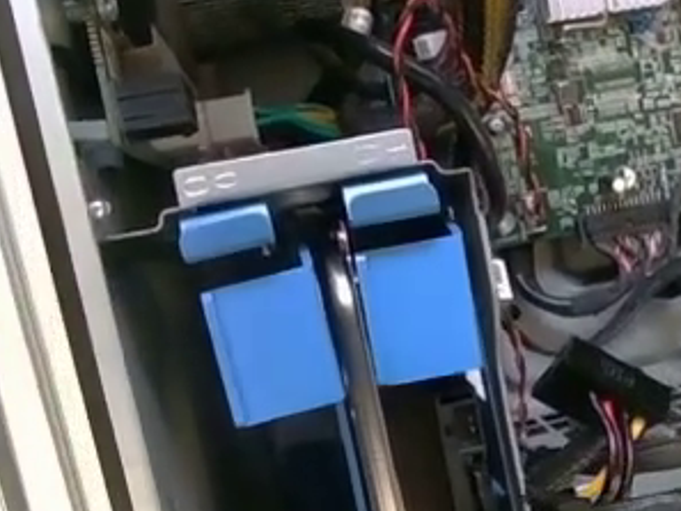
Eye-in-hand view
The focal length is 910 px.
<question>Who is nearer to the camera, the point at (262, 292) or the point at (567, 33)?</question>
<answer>point at (262, 292)</answer>
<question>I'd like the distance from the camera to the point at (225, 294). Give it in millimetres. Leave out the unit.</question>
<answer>168</answer>
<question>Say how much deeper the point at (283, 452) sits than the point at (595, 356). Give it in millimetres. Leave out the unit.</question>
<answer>143</answer>
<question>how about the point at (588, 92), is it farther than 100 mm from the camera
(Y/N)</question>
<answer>Y.</answer>
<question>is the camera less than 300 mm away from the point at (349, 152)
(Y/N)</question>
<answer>Y.</answer>
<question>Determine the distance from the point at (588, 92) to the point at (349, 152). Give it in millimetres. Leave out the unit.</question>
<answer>168</answer>
